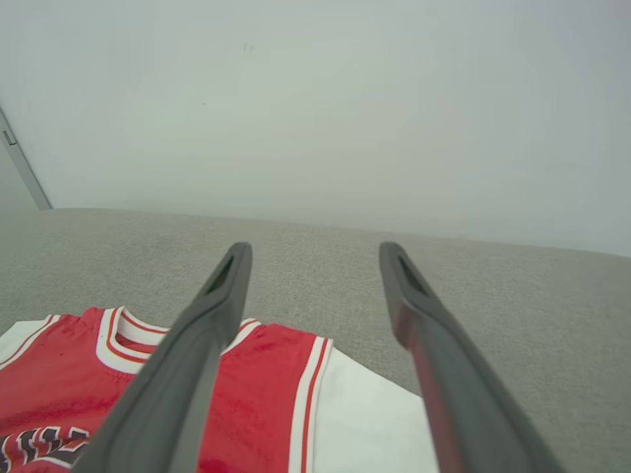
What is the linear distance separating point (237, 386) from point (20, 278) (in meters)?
0.360

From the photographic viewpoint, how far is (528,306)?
13.09 inches

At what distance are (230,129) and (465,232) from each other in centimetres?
49.1

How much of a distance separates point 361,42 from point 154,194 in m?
0.549

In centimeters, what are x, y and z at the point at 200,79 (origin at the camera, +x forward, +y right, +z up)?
(57.6, -21.1, 28.9)

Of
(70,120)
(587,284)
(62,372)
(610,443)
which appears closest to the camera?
(610,443)

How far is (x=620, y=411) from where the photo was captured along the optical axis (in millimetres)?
237

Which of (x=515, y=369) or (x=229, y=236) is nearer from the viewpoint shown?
(x=515, y=369)

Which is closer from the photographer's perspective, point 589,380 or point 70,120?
point 589,380

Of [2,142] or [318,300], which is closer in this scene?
[318,300]

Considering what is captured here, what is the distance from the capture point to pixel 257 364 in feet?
0.879

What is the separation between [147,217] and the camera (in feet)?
1.788

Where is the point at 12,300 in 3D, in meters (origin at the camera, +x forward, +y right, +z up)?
(0.359, -0.357, -0.076)

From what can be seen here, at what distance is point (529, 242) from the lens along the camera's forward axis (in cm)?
59.3

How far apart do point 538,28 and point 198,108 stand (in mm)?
568

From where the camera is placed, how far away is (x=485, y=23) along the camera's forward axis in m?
0.448

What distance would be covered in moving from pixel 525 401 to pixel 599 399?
2.43 inches

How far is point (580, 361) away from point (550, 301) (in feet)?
0.258

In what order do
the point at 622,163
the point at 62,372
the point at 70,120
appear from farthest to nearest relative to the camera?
the point at 70,120 → the point at 622,163 → the point at 62,372

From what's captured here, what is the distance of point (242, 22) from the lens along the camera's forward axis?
20.26 inches

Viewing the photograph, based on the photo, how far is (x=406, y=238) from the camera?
465 mm

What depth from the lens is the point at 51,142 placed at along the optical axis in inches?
28.76

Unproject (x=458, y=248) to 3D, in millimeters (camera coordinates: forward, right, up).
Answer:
(433, 192, -16)
